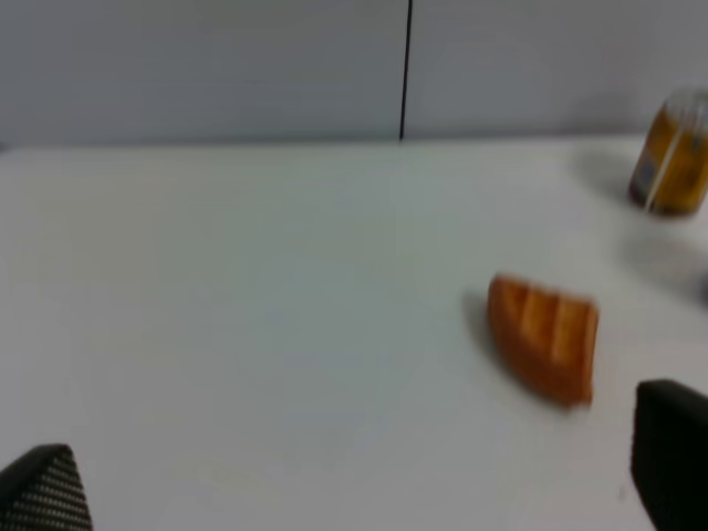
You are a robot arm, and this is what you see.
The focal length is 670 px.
The orange can at x=670, y=160 has a depth from the camera of 55.5 centimetres.
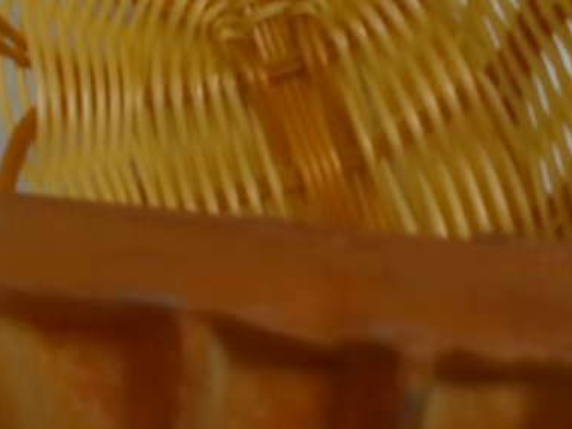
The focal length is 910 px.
The spot at x=344, y=26 has a depth from the camera of 18.8 centimetres.
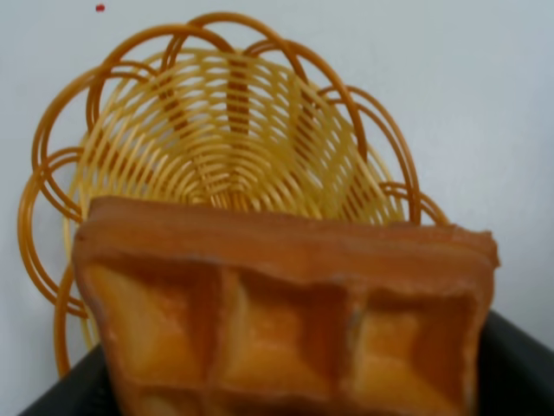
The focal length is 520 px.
The woven wicker basket at x=216, y=130 has a depth from the camera of 20.0 centimetres.
